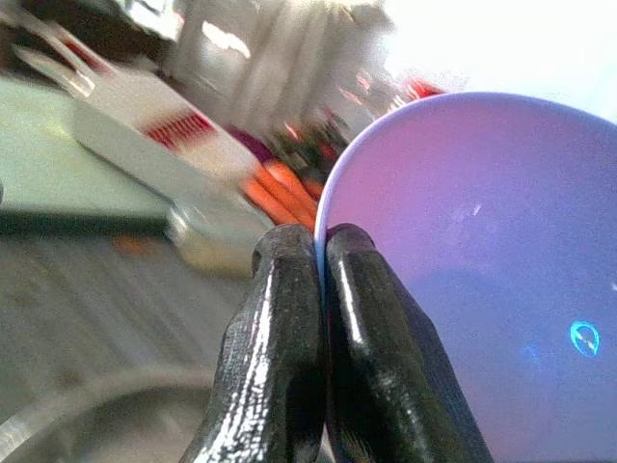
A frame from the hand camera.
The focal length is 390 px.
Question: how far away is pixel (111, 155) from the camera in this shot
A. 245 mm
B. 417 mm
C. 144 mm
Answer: B

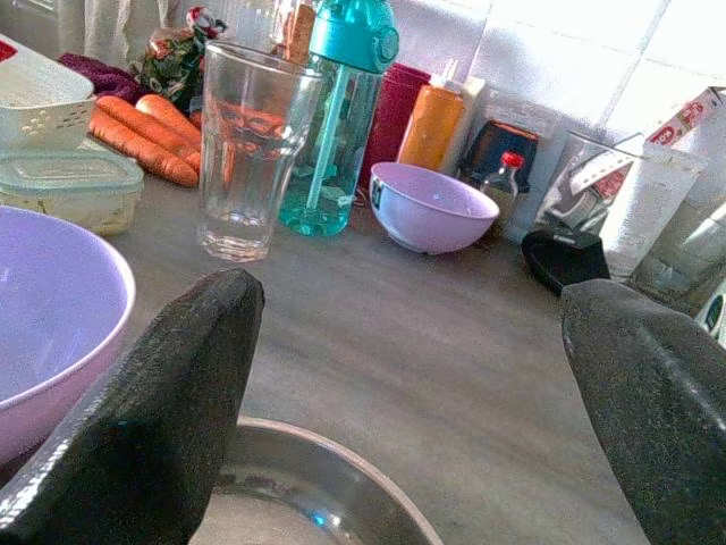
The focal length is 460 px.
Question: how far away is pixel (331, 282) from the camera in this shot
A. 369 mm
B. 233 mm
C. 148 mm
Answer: A

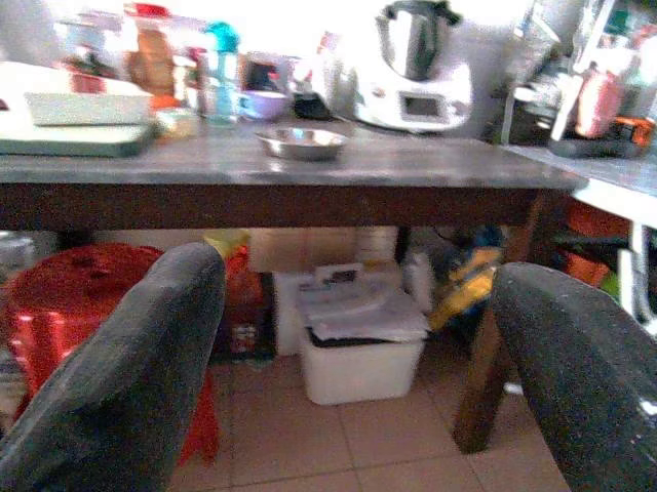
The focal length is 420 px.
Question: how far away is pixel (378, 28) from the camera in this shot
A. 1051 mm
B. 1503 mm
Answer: A

